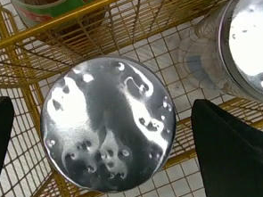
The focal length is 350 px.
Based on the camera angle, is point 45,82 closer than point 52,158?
No

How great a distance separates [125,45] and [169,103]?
0.604 feet

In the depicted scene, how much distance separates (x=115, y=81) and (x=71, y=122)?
2.5 cm

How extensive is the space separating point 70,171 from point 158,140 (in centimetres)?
3.8

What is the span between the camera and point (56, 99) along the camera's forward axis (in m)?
0.143

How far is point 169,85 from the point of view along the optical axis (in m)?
0.327

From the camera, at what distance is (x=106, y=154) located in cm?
14.5

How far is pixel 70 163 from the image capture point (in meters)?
0.144

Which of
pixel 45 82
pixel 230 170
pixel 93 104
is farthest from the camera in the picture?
pixel 45 82

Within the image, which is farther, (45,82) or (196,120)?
(45,82)

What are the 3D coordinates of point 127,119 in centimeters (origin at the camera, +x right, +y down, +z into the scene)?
(-0.2, 0.8, 14.4)

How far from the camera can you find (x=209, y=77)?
204mm

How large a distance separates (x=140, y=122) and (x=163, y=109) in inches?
0.43

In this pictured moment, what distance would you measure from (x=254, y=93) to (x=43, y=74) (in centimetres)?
18.8

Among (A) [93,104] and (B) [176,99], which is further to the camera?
(B) [176,99]

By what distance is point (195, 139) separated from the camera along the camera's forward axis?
15.2cm

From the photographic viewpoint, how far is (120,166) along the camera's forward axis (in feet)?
0.476

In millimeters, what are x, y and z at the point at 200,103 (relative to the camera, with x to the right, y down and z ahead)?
(28, 2, 144)

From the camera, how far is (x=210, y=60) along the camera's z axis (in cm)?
18.0

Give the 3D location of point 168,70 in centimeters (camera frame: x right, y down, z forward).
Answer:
(3.4, -2.6, 32.7)

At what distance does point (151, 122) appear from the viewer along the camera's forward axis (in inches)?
5.68

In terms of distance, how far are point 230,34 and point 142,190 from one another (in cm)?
22.3

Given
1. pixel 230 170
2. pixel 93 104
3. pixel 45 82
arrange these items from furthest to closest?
pixel 45 82 > pixel 93 104 > pixel 230 170
